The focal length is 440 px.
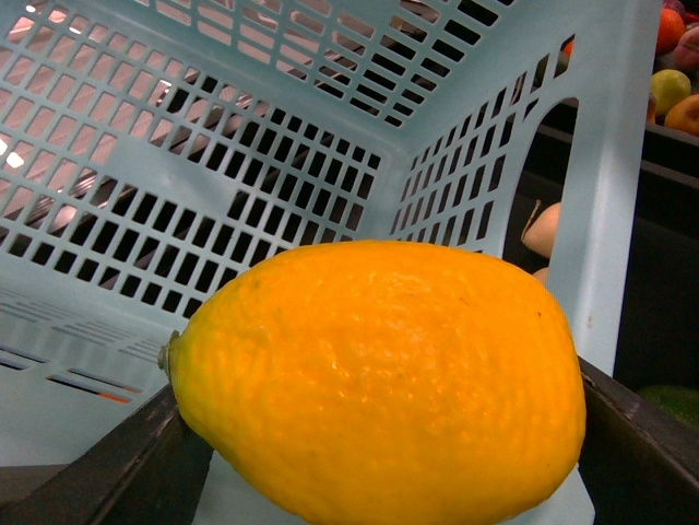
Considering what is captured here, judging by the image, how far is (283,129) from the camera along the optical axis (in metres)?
0.325

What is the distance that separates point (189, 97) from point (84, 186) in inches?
3.71

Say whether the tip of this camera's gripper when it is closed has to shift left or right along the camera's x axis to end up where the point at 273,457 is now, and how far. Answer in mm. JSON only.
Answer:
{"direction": "left", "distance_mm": 19}

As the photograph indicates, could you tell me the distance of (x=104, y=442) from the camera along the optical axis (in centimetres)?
6.9

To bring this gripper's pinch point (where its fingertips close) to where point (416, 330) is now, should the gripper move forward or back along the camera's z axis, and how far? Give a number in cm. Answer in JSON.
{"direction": "back", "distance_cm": 3.3}

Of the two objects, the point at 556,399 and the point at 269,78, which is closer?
the point at 556,399

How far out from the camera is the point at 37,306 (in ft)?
0.802

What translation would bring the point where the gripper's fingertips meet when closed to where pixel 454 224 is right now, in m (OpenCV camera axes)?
(0.053, -0.048, 0.153)

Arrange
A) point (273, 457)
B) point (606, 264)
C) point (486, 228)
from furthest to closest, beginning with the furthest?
point (486, 228) > point (606, 264) > point (273, 457)

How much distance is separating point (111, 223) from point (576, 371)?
0.297 metres

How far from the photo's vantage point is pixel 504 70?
0.836ft

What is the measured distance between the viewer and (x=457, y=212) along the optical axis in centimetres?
25.4

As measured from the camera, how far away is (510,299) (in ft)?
0.245

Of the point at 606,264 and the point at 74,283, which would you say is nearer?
the point at 606,264

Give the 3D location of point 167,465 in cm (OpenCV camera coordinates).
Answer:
(-3.1, 3.3, 7.2)

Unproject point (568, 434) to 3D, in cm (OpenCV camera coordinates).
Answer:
(3.6, 2.7, 7.0)

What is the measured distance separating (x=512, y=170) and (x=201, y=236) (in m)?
0.208

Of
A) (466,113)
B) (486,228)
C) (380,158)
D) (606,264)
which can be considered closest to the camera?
(606,264)

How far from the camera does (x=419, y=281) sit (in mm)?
72

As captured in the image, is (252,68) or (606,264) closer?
(606,264)

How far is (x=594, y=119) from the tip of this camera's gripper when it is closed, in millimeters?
144

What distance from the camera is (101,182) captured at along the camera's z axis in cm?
29.3

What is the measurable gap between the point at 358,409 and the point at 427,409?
0.010 m

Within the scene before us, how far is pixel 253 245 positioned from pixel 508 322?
25.4cm

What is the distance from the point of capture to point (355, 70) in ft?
1.030

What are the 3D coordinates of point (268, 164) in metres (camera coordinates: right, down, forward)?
(-0.060, -0.076, 0.319)
